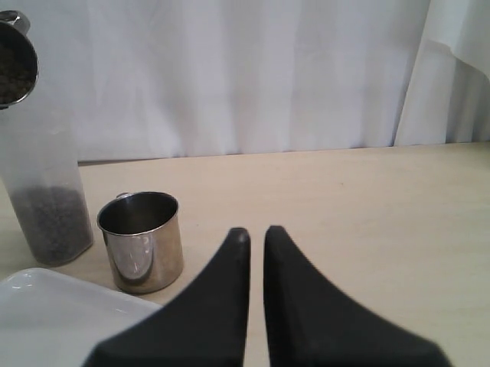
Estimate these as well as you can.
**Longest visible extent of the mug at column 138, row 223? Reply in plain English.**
About 10.9 cm.

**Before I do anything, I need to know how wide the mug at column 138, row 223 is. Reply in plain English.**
roughly 7.6 cm

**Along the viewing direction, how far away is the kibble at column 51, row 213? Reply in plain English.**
About 41.8 cm from the camera.

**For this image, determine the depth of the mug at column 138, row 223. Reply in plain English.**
44.1 cm.

